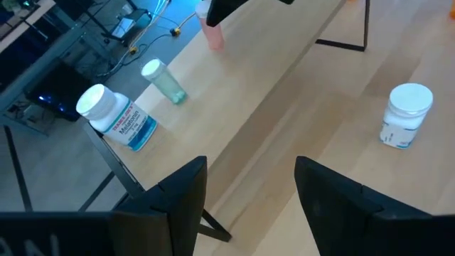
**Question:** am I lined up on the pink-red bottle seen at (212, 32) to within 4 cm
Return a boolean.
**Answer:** False

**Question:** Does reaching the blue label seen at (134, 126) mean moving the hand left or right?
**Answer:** I'm going with left.

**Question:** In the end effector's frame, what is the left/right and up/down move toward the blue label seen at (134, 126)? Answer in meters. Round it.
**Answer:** It's 0.13 m left and 0.04 m down in the gripper's frame.

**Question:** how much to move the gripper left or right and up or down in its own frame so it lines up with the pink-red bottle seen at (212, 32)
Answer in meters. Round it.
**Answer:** Go 0.03 m left and 0.07 m up.

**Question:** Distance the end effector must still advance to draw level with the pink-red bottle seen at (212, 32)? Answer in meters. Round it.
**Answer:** Still 0.24 m.

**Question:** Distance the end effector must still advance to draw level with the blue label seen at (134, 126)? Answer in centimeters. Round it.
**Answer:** About 17 cm along the axis.

